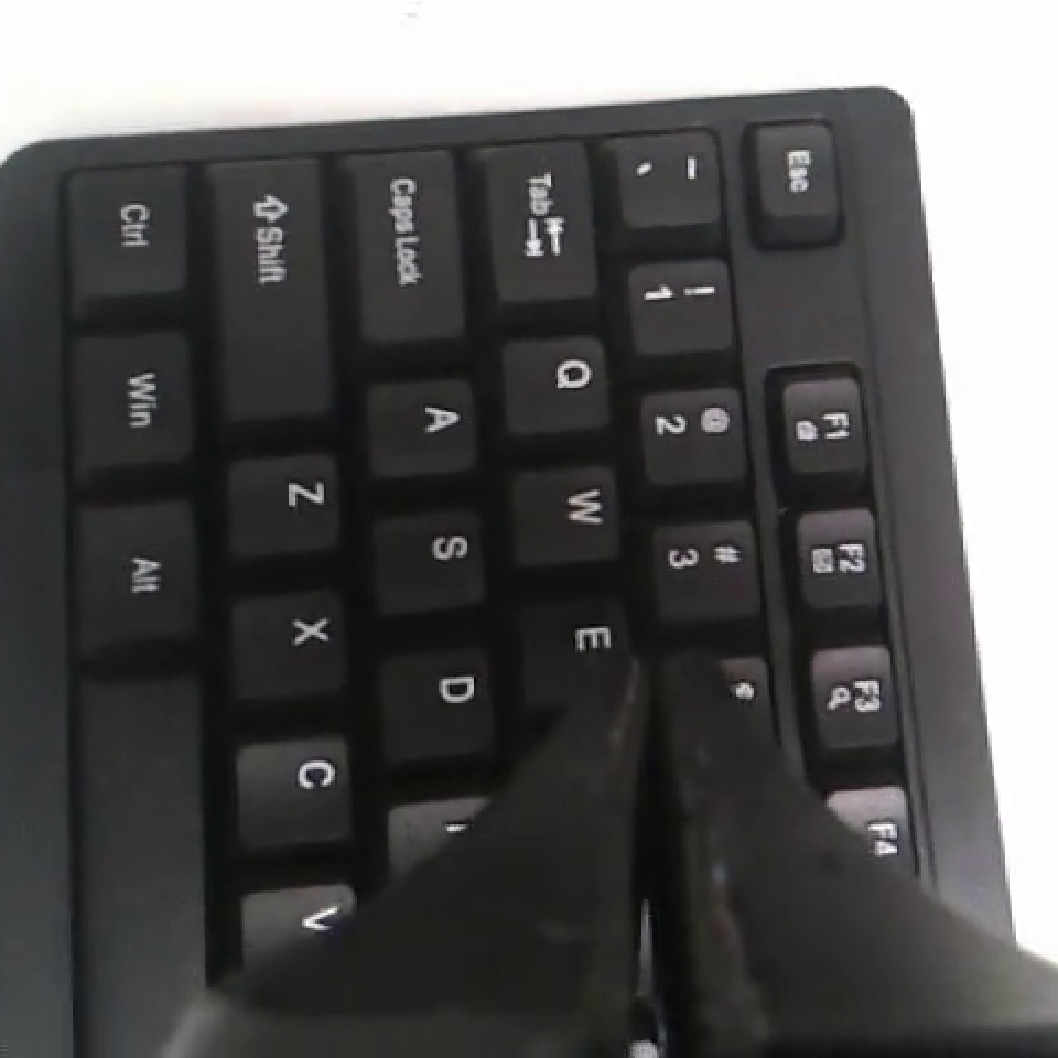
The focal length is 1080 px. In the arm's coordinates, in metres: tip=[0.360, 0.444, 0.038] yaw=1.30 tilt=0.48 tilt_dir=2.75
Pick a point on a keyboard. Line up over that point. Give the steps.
Keyboard: pixel (373, 430)
Where the gripper would land: (633, 756)
Offset right in the image ≈ -0.037 m
Offset up in the image ≈ 0.044 m
Image right, in the arm's axes = (cos(yaw), sin(yaw)) = (cos(1.30), sin(1.30)) = (0.267, 0.964)
Image up, in the arm's axes = (-sin(yaw), cos(yaw)) = (-0.964, 0.267)
Move = offset right × image right + offset up × image up = -0.037 × (0.267, 0.964) + 0.044 × (-0.964, 0.267) = (-0.052, -0.024) m
New position = tip + move = (0.360, 0.444) + (-0.052, -0.024) = (0.308, 0.420) m
Length of the move = √((-0.052)² + (-0.024)²) = 0.057 m
Lined up before the move (within 0.02 m)? 0.057 ≥ 0.02, so no
